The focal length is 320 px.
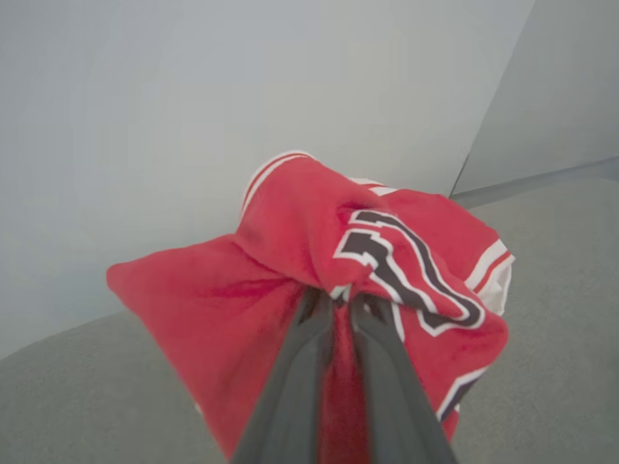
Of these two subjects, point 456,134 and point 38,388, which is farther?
point 456,134

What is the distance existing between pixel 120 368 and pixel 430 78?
1.777ft

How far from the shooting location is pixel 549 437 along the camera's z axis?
0.292m

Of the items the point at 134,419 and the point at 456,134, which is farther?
the point at 456,134

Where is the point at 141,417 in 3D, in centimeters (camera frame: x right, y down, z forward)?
(-16.9, 18.7, 33.8)

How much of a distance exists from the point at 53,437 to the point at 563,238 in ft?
2.249

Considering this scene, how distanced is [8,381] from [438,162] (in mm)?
694

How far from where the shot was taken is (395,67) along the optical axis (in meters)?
0.412

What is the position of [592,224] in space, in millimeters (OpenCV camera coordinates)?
(460, -11, 462)

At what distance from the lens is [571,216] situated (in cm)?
47.4

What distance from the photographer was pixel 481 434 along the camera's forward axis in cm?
29.9

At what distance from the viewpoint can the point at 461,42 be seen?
1.338ft

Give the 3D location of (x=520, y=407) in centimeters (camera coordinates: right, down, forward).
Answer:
(21.9, 18.5, 31.0)

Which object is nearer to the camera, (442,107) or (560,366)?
(560,366)

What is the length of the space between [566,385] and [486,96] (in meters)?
0.437

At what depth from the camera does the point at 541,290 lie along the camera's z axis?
392 millimetres

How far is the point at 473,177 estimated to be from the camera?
0.671 m

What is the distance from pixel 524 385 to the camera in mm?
323

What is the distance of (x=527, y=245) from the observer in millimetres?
440

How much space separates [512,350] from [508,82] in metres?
0.426

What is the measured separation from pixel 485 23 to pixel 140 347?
0.597 meters
